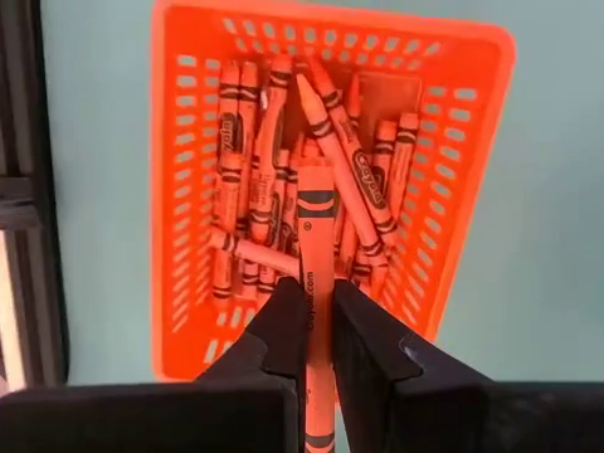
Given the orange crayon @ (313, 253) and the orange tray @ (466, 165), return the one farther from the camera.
The orange tray is more distant.
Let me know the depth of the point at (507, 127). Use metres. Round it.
Maybe 0.19 m.
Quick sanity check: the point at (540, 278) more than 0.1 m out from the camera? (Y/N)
Y.
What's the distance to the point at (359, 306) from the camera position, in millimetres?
88 mm.
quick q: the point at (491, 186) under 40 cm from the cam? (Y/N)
Y.
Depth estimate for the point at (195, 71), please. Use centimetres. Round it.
Somewhere near 16 cm.
